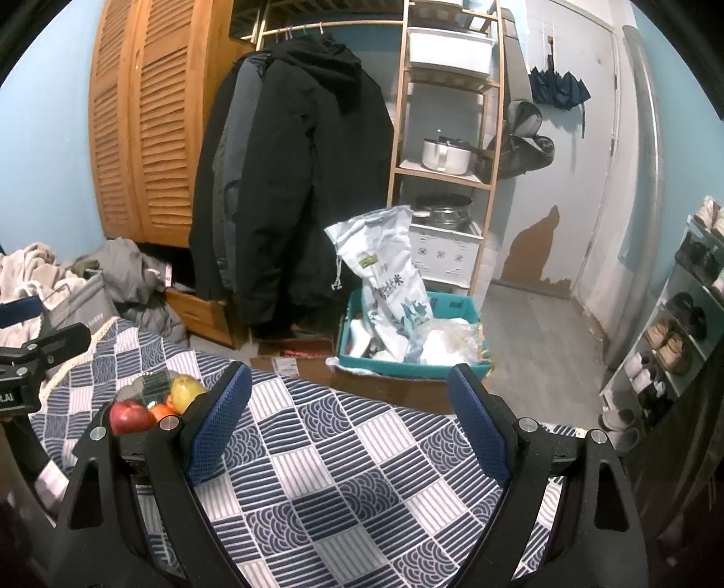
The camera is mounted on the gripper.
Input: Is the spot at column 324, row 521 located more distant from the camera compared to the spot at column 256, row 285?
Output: No.
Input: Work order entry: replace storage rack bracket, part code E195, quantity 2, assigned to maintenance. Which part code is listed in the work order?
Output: Part code E195
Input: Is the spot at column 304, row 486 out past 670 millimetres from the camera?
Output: No.
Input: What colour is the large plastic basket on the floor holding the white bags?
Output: The basket is teal.
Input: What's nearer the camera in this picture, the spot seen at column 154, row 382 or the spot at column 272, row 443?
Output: spot at column 272, row 443
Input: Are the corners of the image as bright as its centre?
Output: No, the corners of the image are dark, while the centre is brighter.
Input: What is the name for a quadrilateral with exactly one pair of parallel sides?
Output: It is called a trapezoid, or a trapezium in British English.
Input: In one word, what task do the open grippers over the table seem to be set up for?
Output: Grasping
